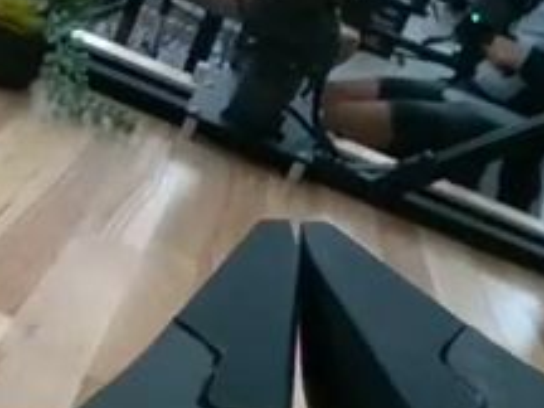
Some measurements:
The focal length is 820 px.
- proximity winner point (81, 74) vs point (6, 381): point (6, 381)
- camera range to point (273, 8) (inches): 27.2
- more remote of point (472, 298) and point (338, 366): point (472, 298)
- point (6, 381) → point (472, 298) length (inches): 16.6
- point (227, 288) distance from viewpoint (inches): 3.3
